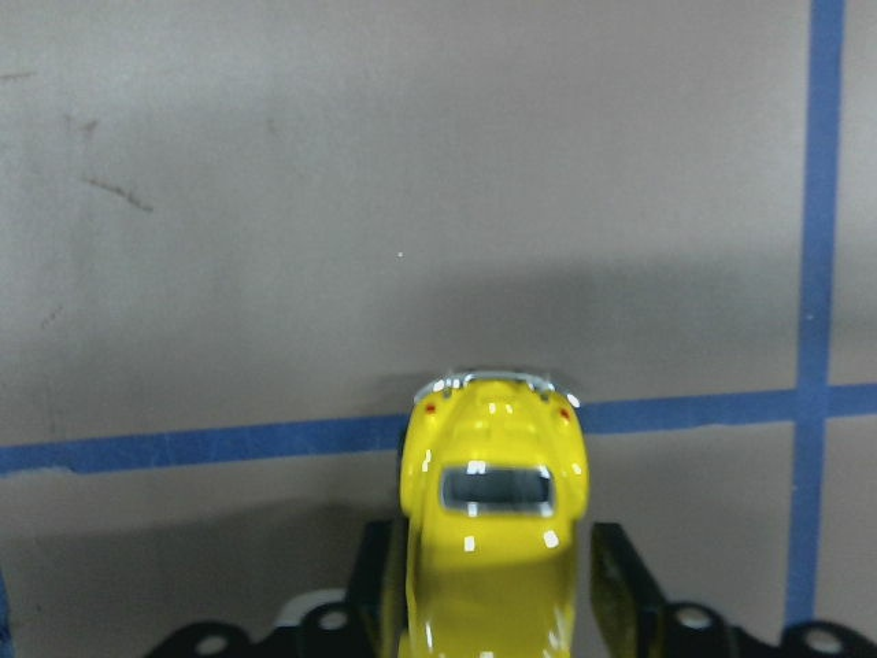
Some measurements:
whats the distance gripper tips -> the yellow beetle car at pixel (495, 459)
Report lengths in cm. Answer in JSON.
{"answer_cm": 2.8}

